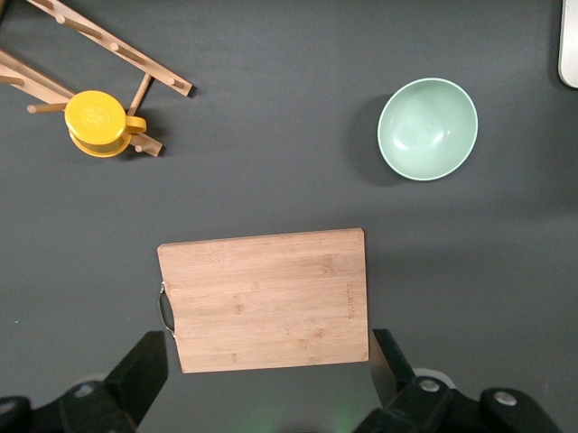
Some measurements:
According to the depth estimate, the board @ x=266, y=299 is 58.0 centimeters from the camera.
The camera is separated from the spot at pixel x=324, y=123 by 52.3 centimeters.
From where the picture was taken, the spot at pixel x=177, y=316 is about 59.2 centimeters away.
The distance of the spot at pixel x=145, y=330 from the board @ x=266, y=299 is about 22.8 centimeters.
